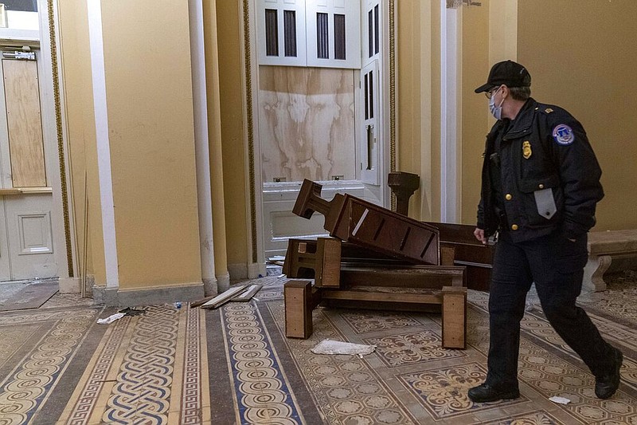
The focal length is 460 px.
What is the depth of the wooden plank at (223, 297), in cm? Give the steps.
Endpoints: (204, 308), (245, 285)
Real size ≈ 41.4 cm
Apparent size = √((245 - 204)² + (308 - 285)²) = 47 px
Distance from the camera = focal length × real size / apparent size = 460 × 41.4 / 47 = 405.2 cm
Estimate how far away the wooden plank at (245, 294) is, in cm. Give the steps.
Endpoints: (230, 301), (262, 284)
Real size ≈ 32.8 cm
Apparent size = √((262 - 230)² + (301 - 284)²) = 36 px
Distance from the camera = focal length × real size / apparent size = 460 × 32.8 / 36 = 419.1 cm
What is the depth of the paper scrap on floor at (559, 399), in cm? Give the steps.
Endpoints: (548, 398), (570, 402)
Real size ≈ 10.7 cm
Apparent size = √((570 - 548)² + (402 - 398)²) = 22 px
Distance from the camera = focal length × real size / apparent size = 460 × 10.7 / 22 = 223.7 cm
